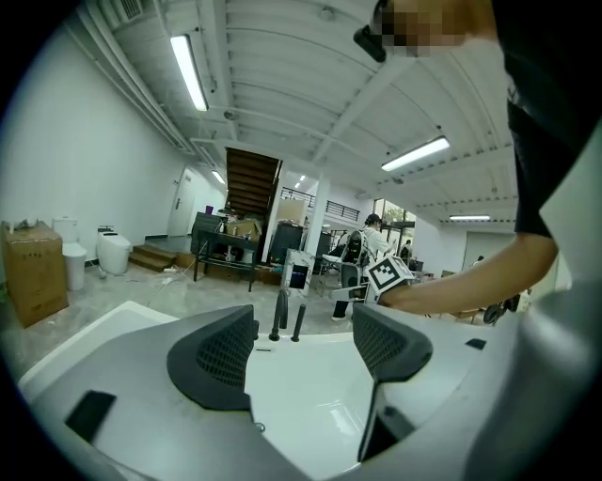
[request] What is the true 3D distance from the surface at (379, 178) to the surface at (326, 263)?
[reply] 2.50m.
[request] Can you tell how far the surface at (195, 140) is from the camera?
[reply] 2.15m.
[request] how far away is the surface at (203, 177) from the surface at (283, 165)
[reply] 3.30m.
